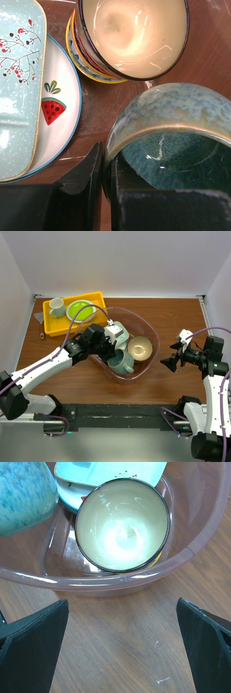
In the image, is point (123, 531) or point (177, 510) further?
point (177, 510)

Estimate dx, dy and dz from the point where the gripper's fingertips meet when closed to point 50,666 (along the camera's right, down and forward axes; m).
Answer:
(-0.044, 0.034, -0.034)

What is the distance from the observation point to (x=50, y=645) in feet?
0.38

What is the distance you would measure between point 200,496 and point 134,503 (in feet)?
0.38

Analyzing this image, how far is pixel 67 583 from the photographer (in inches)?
7.91

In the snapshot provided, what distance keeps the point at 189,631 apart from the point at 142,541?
0.19m

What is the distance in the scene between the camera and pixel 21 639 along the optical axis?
0.08 metres

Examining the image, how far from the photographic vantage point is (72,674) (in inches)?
12.50

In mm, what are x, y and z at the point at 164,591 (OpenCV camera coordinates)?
(93, 27, 353)

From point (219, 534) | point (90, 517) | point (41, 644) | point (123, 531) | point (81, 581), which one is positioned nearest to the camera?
point (41, 644)

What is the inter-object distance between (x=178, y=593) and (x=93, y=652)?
188 millimetres

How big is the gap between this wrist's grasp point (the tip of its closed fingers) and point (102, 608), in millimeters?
207

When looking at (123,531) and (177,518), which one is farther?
(177,518)

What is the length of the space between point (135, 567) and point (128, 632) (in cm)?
14.4

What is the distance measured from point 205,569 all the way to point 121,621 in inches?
7.60

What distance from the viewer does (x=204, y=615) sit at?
101 mm

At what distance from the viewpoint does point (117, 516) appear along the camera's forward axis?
0.30 metres

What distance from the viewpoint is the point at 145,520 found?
28.7 centimetres

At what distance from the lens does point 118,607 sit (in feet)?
1.15

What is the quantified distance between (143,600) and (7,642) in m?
0.29

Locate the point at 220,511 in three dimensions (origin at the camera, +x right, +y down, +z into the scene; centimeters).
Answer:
(12.4, -7.9, 21.9)

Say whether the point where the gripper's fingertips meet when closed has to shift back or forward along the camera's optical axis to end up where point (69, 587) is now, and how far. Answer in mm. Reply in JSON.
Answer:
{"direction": "forward", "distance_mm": 52}

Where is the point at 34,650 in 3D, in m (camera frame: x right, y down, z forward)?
(-0.040, 0.036, 0.094)

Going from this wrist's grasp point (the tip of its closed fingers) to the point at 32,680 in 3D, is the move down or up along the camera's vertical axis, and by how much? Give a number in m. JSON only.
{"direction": "down", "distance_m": 0.030}

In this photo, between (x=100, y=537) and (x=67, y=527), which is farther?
(x=67, y=527)

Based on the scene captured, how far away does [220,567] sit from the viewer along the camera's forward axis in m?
0.36

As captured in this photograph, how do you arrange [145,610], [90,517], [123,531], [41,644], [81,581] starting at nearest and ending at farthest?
[41,644] < [81,581] < [90,517] < [123,531] < [145,610]
